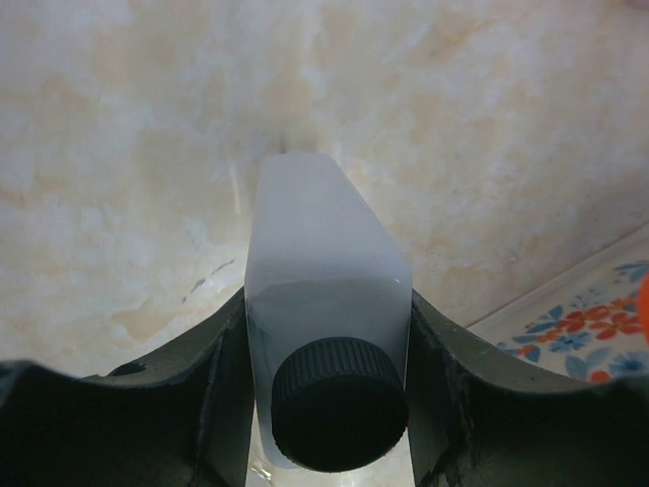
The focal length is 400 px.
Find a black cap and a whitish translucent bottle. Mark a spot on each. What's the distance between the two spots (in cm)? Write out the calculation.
Black cap: pixel (340, 401), depth ≈ 9.8 cm
Whitish translucent bottle: pixel (320, 244), depth ≈ 11.7 cm
Difference across the image ≈ 3.9 cm
Depth difference = 11.7 - 9.8 = 1.9 cm
Total distance = √(difference across the image² + depth difference²) = √(3.9² + 1.9²) = 4.3 cm
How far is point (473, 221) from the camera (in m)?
0.352
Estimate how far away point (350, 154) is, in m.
0.302
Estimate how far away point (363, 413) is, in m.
0.100
